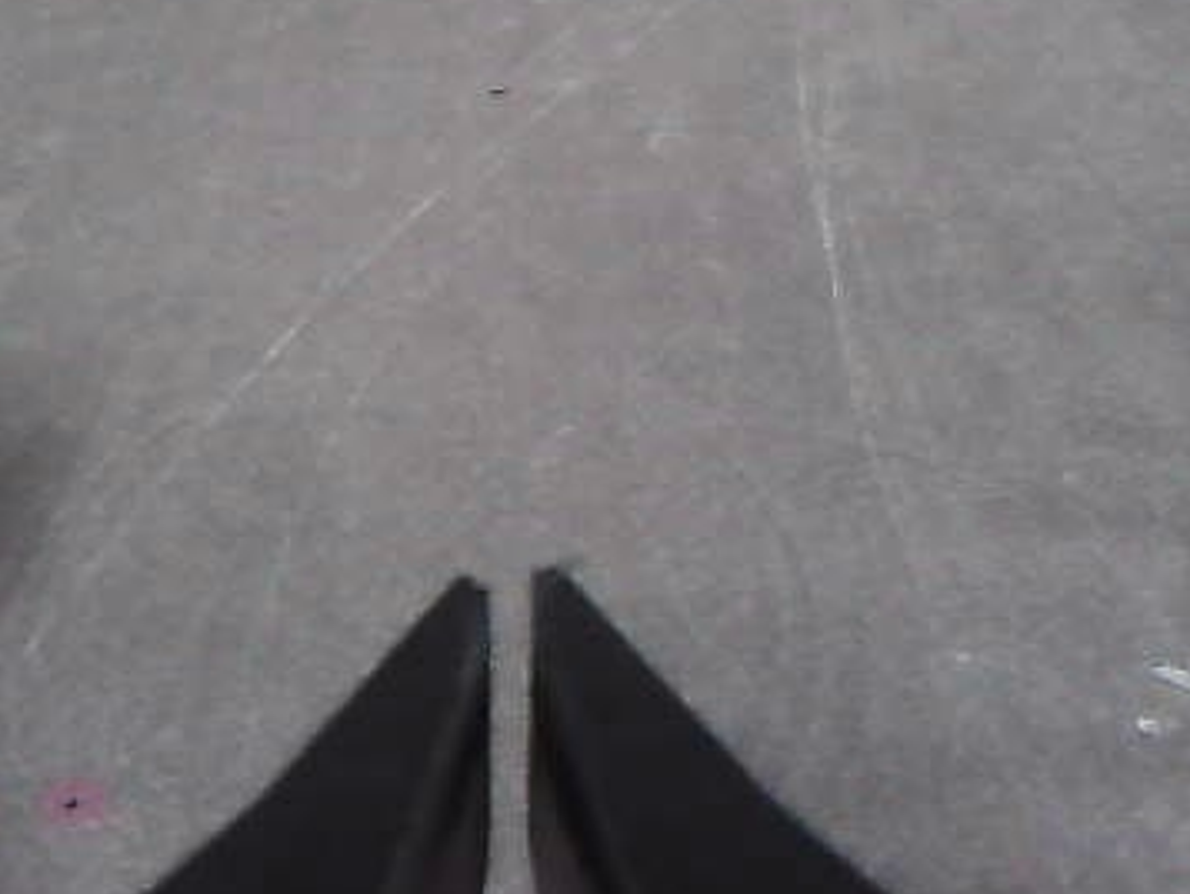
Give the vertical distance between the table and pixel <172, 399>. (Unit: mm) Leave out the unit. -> 0
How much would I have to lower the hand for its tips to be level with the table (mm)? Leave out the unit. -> 117
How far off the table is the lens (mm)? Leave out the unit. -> 210
